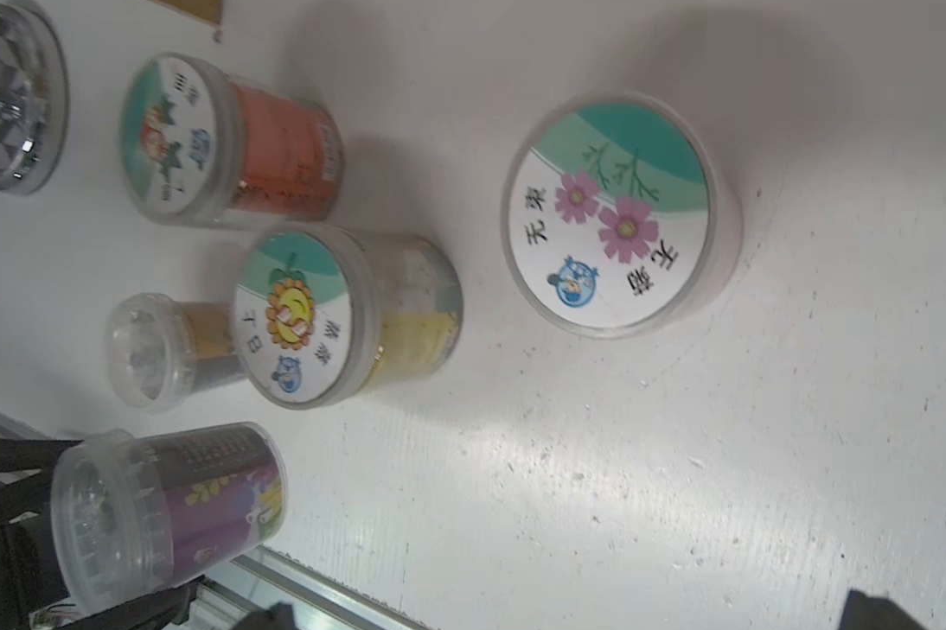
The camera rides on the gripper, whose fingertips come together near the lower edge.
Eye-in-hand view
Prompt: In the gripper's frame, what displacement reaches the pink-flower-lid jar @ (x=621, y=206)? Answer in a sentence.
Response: Shift 30 mm to the right, 25 mm up and 131 mm forward.

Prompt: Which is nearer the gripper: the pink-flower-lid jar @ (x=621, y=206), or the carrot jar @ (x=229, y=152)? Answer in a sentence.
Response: Of the carrot jar @ (x=229, y=152) and the pink-flower-lid jar @ (x=621, y=206), the fingertips are closer to the pink-flower-lid jar.

